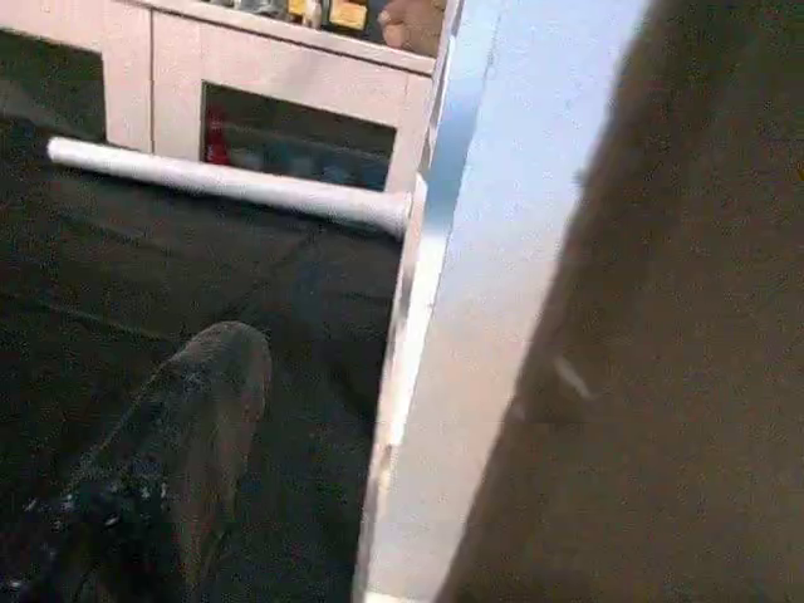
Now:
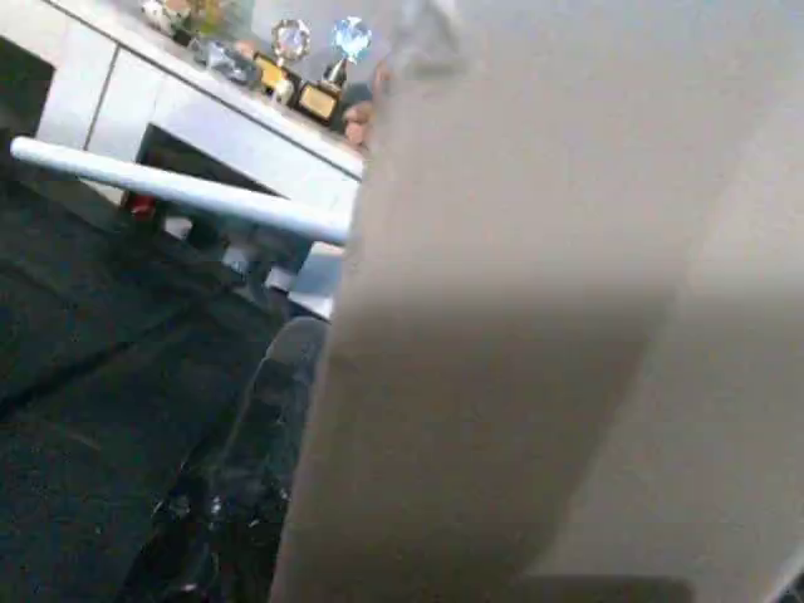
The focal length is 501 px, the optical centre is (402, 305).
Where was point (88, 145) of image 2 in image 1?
[153, 121]
